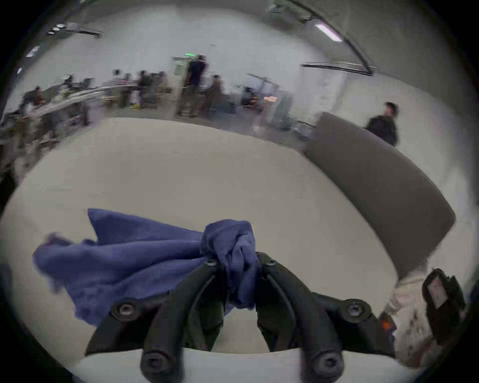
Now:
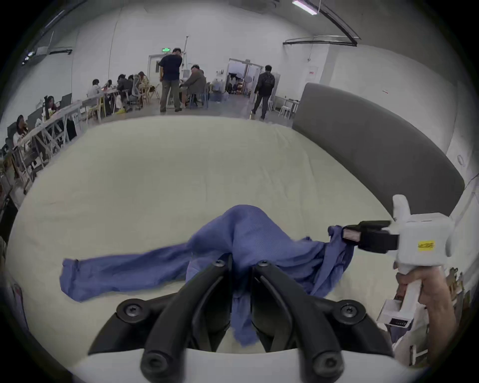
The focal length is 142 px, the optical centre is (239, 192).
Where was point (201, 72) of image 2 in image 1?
[222, 82]
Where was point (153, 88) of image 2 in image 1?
[169, 90]
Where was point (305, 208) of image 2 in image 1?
[306, 232]
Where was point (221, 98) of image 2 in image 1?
[234, 110]
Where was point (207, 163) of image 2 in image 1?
[223, 178]
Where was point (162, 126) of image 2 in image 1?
[179, 132]
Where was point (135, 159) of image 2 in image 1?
[152, 161]
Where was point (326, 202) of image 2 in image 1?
[325, 229]
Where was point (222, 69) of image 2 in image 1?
[239, 82]
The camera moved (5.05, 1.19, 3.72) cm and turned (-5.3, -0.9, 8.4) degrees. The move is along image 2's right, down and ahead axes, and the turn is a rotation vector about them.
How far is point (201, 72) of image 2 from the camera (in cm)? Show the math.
In image 1: (222, 82)
Lens distortion: too large to triangulate
Depth by eye ≈ 277.1 cm
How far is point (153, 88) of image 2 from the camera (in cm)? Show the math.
In image 1: (169, 90)
Lens distortion: too large to triangulate
Depth by eye ≈ 384.3 cm
